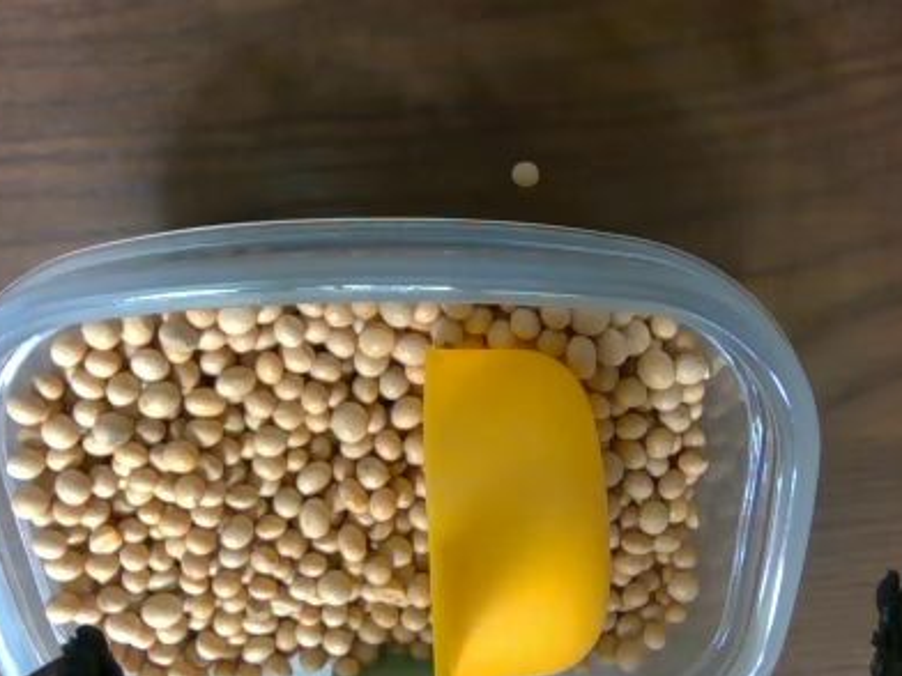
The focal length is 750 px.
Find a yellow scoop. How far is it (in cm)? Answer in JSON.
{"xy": [516, 507], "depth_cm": 13.3}
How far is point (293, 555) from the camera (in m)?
0.160
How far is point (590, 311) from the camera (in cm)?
13.7
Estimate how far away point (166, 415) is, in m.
0.141
